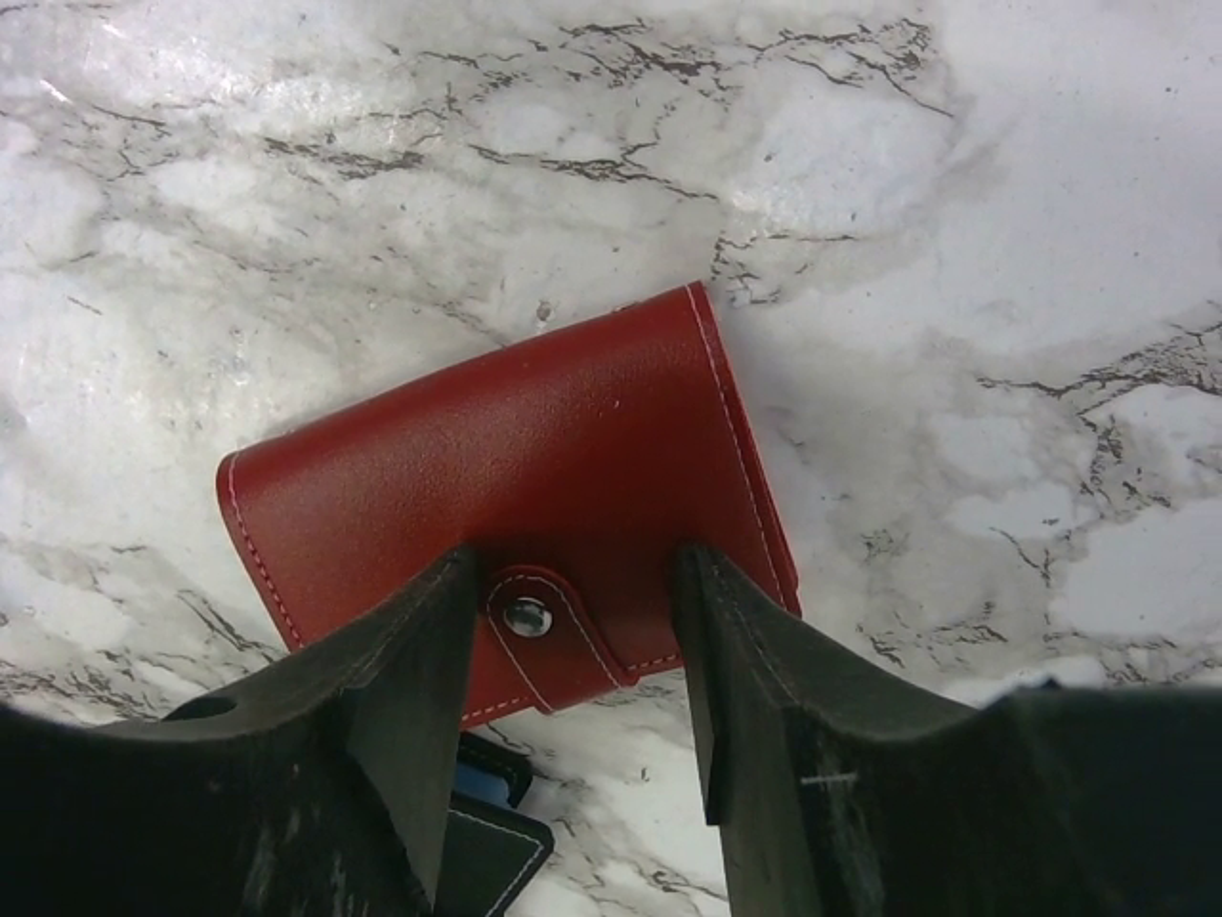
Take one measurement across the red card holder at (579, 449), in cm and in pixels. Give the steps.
Actual size ≈ 10.3 cm
Opposite edges: (274, 617), (754, 452)
Apparent size = sqrt((754 - 274)^2 + (617 - 452)^2) = 508 px
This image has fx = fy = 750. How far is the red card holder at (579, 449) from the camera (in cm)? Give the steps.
Depth = focal length * actual size / apparent size = 750 * 10.3 / 508 = 15.2 cm
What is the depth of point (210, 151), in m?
0.145
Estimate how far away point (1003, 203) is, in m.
0.145
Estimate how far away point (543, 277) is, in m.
0.152
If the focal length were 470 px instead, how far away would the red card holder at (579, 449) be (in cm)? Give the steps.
Depth = focal length * actual size / apparent size = 470 * 10.3 / 508 = 9.5 cm
